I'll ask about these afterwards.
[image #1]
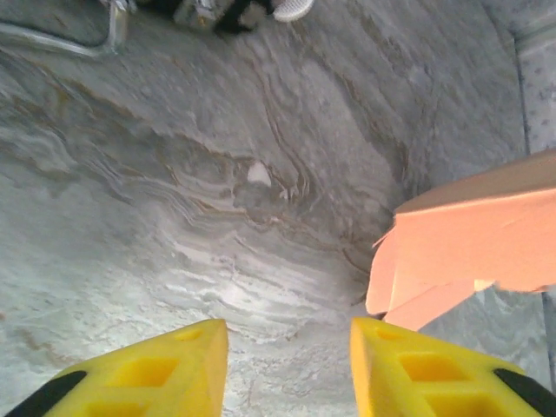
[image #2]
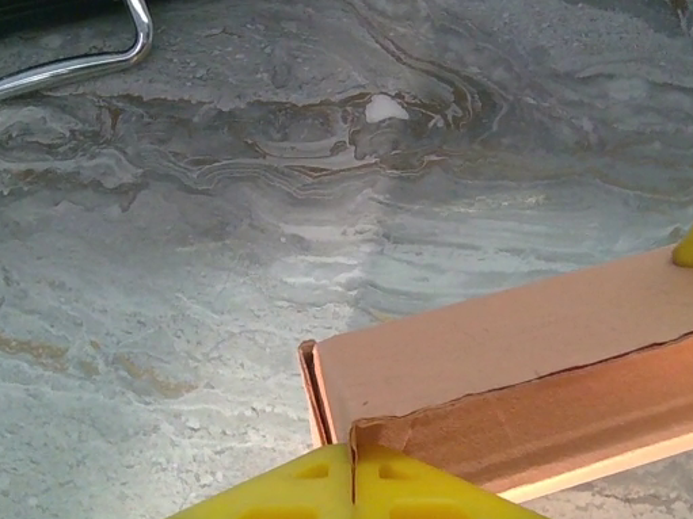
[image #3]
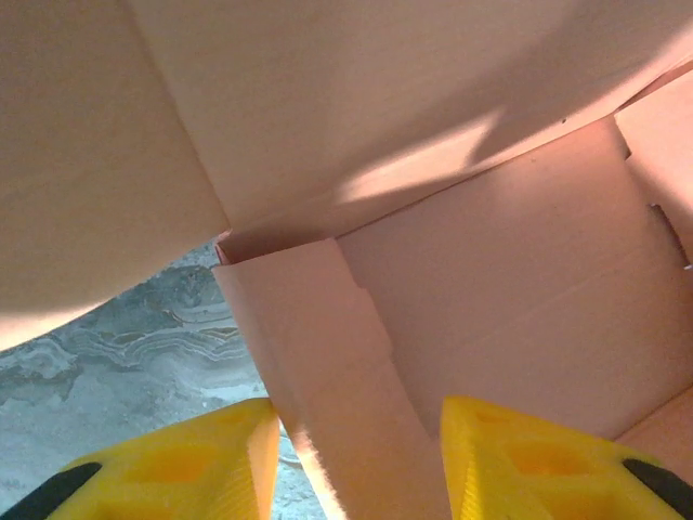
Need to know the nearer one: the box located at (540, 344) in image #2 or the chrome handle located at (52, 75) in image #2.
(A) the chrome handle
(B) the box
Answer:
B
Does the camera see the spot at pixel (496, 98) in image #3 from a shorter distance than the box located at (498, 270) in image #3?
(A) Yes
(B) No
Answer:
A
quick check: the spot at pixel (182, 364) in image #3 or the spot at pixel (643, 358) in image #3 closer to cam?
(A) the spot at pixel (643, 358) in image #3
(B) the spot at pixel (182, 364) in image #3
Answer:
A
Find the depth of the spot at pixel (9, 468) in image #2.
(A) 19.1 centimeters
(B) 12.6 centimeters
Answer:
A
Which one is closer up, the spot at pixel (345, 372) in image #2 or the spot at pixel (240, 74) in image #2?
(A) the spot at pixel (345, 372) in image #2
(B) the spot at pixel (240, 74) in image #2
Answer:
A
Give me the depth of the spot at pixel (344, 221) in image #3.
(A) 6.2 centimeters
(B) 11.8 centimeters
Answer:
B
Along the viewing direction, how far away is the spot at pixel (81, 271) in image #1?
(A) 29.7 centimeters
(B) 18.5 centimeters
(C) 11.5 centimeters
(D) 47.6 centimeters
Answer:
B
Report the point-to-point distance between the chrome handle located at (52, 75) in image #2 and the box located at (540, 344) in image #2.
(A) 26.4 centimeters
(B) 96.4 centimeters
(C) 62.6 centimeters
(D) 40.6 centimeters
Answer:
A
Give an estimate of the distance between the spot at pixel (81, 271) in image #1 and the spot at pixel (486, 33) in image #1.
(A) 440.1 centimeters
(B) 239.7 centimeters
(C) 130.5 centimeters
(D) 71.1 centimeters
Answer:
D
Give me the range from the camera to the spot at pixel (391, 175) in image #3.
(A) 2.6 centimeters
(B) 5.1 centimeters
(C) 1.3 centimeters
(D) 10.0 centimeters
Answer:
D
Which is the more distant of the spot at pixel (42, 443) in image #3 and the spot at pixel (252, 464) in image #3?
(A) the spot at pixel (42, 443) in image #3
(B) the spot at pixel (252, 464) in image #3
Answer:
A
